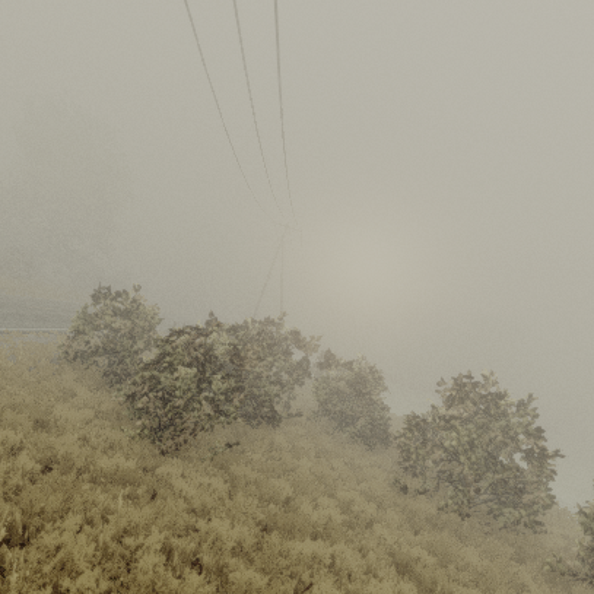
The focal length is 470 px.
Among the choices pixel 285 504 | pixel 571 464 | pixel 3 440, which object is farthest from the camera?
pixel 571 464

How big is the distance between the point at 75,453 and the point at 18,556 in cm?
289

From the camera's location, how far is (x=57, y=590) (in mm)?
4794

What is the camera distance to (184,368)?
957 centimetres

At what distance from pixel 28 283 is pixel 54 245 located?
997 cm

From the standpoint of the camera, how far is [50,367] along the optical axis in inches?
470

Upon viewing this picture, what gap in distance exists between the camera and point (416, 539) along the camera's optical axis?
10.3m

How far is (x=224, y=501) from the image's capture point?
27.2 feet

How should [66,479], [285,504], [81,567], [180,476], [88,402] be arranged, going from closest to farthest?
[81,567], [66,479], [180,476], [285,504], [88,402]

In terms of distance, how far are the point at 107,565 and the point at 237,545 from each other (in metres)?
2.13

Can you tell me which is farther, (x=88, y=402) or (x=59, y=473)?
(x=88, y=402)

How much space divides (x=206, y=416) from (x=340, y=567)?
402cm

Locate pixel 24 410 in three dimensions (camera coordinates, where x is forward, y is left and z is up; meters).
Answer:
(8.55, 5.44, -2.28)

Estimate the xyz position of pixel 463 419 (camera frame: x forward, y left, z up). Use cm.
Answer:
(1299, -425, -326)

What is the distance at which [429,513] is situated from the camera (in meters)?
11.3

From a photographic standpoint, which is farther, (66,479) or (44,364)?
(44,364)

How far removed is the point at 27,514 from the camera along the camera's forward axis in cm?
583

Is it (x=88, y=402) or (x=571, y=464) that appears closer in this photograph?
(x=88, y=402)

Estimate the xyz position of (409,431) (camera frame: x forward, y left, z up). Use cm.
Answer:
(1272, -283, -355)

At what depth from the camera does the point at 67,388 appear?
11.8 metres

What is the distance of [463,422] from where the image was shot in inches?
496

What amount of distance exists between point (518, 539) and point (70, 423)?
33.0 ft
